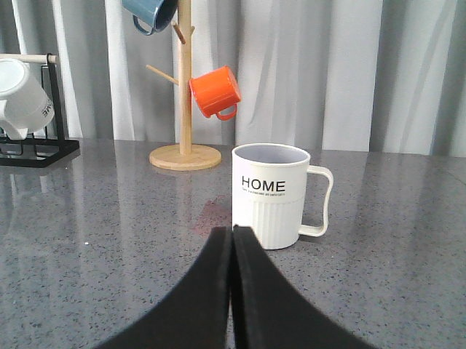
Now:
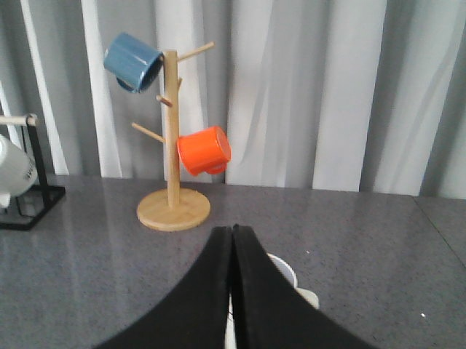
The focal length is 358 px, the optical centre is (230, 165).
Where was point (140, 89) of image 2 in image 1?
[155, 29]
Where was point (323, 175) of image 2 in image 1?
[333, 135]
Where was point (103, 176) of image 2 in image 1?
[115, 138]
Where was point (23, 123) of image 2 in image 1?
[43, 61]
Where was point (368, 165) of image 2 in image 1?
[377, 124]
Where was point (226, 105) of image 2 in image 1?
[237, 64]
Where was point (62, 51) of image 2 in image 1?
[82, 12]
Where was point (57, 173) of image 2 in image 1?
[70, 136]
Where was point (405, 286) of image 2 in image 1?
[420, 208]
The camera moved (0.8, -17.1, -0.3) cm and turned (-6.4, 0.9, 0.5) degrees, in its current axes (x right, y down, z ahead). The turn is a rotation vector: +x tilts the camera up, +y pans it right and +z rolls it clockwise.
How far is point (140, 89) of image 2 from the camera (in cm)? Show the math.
In image 1: (155, 29)
Lens distortion: small
With the camera's turn undone = (155, 29) rotated by (6.4, -0.9, -0.5) degrees = (144, -19)
Shift in y = -19 − 89 = -108 px
Pixels from centre = -19 − 165 = -184 px
Depth = (focal length × move down − pixels from centre × move ahead) ÷ shift = (358 × (-17.1) − (-184) × (-0.3)) ÷ (-108) = (-6121.8 − 55.2) ÷ (-108) = -6177 ÷ (-108) = 57.2 cm
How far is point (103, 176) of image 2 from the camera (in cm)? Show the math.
In image 1: (115, 138)
Lens distortion: small
With the camera's turn undone = (115, 138) rotated by (6.4, -0.9, -0.5) degrees = (107, 98)
Shift in y = 98 − 176 = -78 px
Pixels from centre = 98 − 165 = -67 px
Depth = (focal length × move down − pixels from centre × move ahead) ÷ shift = (358 × (-17.1) − (-67) × (-0.3)) ÷ (-78) = (-6121.8 − 20.1) ÷ (-78) = -6141.9 ÷ (-78) = 78.7 cm
